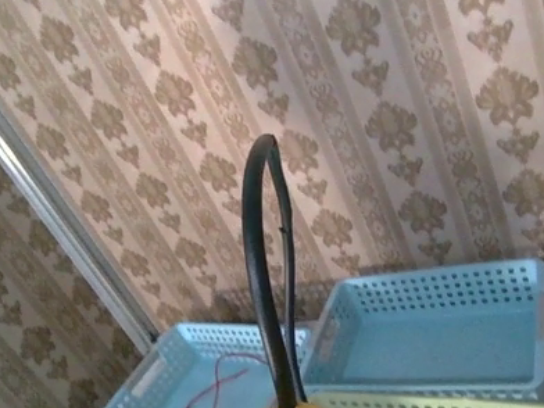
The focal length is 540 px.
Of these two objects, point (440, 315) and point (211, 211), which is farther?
point (211, 211)

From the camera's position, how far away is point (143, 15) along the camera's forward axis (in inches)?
29.02

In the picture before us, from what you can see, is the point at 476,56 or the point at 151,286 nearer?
the point at 476,56

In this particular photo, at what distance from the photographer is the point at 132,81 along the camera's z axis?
80.3 cm

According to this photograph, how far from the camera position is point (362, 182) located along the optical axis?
2.479ft

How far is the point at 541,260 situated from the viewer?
718 millimetres

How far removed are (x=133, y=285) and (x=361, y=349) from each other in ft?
1.656

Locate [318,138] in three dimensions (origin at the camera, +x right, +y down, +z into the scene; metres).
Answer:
(0.064, -0.089, 0.744)

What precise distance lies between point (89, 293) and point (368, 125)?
2.143 ft

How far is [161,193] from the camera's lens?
912 mm

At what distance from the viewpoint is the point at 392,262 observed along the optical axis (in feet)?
2.674

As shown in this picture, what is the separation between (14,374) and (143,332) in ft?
0.888

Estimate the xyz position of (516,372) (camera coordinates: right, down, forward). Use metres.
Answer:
(0.297, 0.204, 0.639)

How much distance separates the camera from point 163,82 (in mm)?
785

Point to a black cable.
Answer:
(267,246)

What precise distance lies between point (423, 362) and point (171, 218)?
1.557 feet

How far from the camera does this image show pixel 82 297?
103.6 centimetres
